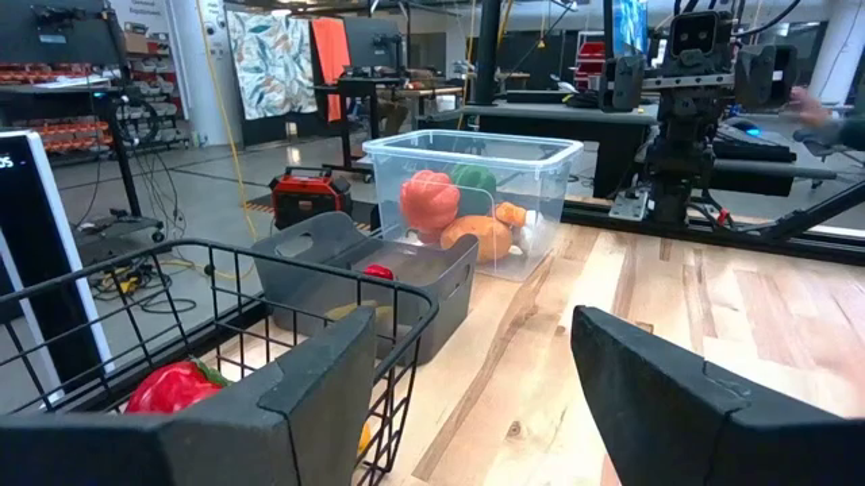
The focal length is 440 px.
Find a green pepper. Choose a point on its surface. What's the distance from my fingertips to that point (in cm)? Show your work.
Where the fingertips would meet: at (476, 323), depth: about 11.0 cm
Green pepper: at (473, 177), depth: about 49.7 cm
Forward = object depth - fingertip depth = 49.7 - 11.0 = 38.7 cm
Right of the fingertips: about 3.2 cm
Down from the fingertips: about -9.8 cm
Straight-line distance = sqrt(forward^2 + right^2 + down^2) = sqrt(38.7^2 + 3.2^2 + (-9.8)^2) = 40.0 cm
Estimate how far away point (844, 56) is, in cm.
428.9
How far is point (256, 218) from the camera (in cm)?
333.7
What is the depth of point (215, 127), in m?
5.406
